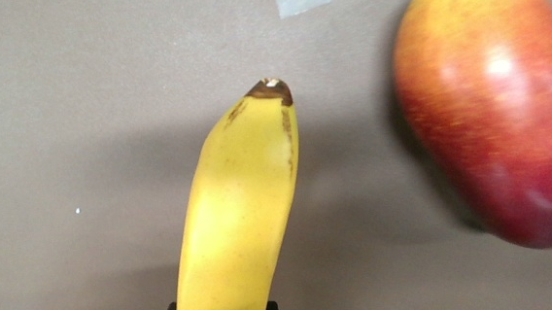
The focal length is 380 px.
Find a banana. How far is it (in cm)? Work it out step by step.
Pixel: (245, 177)
Endpoints: (184, 236), (278, 254)
Apparent span = sqrt((278 - 184)^2 + (254 - 236)^2) = 96 px
Actual span: about 3.4 cm
Depth = focal length * actual span / apparent span = 380 * 3.4 / 96 = 13.5 cm
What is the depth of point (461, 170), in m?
0.146
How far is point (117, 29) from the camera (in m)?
0.178
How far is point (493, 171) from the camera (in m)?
0.137
